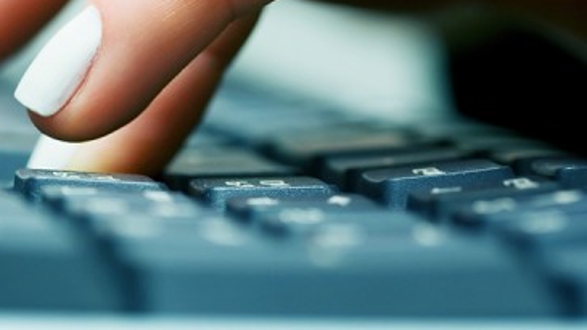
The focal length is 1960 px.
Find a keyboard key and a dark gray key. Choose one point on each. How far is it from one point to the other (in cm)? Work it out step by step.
Keyboard key: pixel (7, 264), depth ≈ 18.2 cm
Dark gray key: pixel (335, 277), depth ≈ 18.2 cm
Gap across the image ≈ 3.1 cm
Depth gap = 18.2 - 18.2 = 0.0 cm
Total distance = √(gap across the image² + depth gap²) = √(3.1² + 0.0²) = 3.1 cm
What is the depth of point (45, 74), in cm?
24.4
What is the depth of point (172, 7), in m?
0.24
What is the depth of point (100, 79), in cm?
24.3
